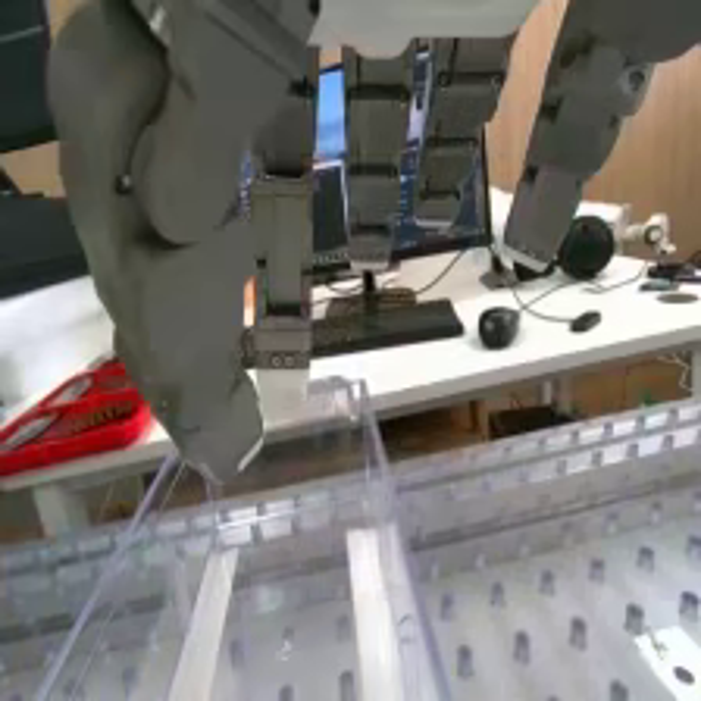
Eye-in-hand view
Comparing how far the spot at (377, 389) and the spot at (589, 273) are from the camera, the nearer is the spot at (377, 389).
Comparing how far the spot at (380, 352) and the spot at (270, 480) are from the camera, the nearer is the spot at (270, 480).
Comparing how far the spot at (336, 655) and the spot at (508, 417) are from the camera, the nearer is the spot at (336, 655).
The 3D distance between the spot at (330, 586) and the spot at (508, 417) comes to 0.89 metres.
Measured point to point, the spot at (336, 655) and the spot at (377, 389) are 0.42 metres apart.
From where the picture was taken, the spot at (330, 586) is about 0.22 metres away.
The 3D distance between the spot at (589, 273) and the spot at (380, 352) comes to 0.49 metres.
